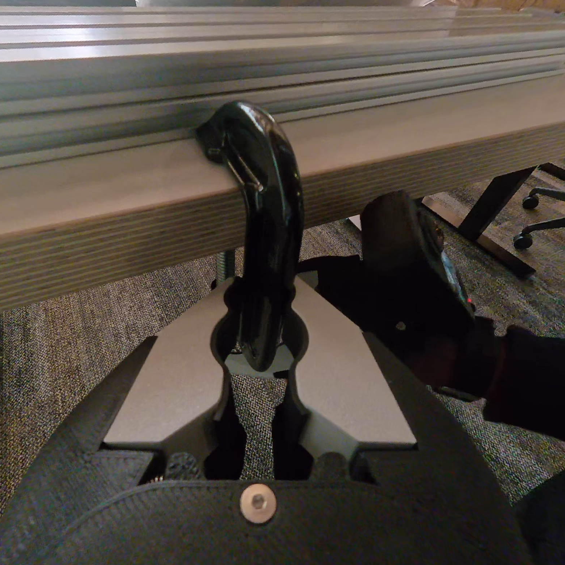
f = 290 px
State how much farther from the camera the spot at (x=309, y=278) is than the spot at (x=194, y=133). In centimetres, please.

Around 9.6cm.

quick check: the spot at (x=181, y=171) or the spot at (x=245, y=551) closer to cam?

The spot at (x=245, y=551).

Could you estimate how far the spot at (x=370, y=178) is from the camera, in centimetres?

Around 15.1cm.

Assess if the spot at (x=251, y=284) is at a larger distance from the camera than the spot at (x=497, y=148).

No.

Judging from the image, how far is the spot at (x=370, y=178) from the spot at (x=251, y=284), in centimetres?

Around 8.2cm.

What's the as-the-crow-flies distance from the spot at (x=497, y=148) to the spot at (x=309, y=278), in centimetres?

Around 13.4cm.

